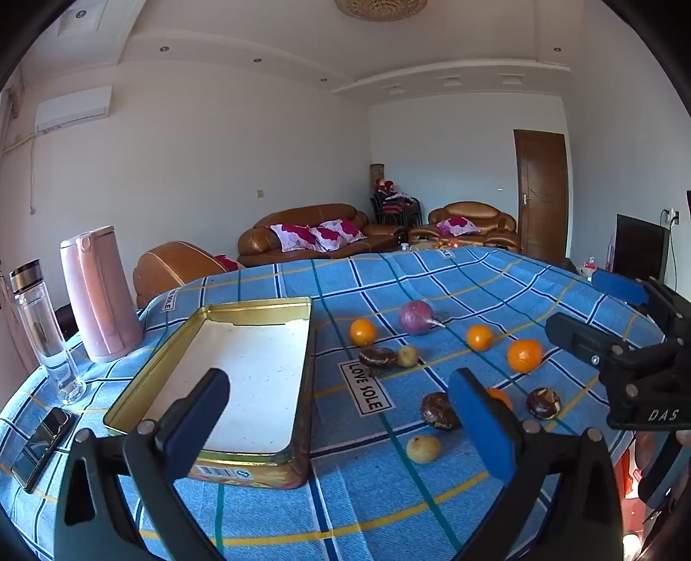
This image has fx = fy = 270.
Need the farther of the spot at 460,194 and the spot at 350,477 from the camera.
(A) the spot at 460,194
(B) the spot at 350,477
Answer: (A)
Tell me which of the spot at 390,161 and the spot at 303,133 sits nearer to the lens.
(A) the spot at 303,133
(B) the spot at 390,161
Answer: (A)
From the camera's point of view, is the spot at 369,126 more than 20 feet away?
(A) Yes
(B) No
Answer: (B)
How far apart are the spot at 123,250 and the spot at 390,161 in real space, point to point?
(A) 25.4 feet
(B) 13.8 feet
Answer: (B)
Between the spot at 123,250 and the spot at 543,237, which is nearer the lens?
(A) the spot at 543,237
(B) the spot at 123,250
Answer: (B)
